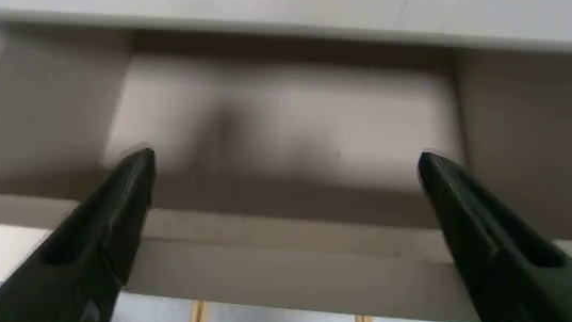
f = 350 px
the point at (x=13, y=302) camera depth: 6.7 centimetres.
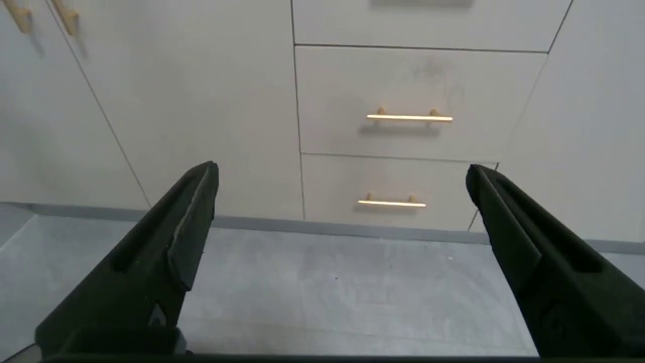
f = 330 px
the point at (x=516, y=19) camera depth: 48.9 centimetres.
